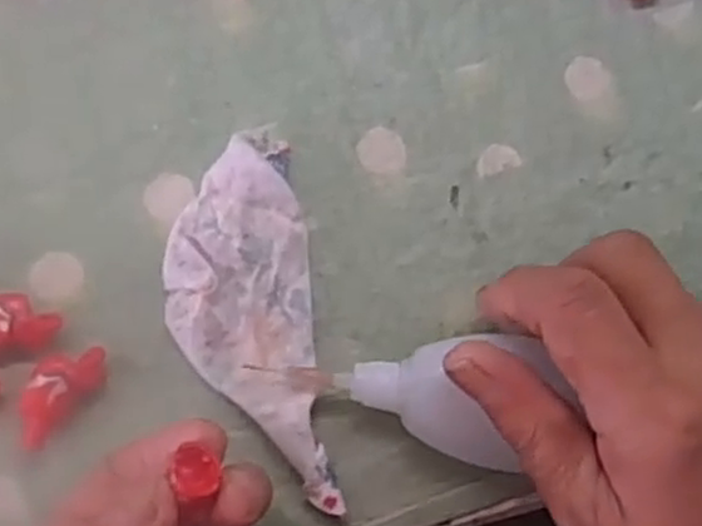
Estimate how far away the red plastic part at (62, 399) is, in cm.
30.0
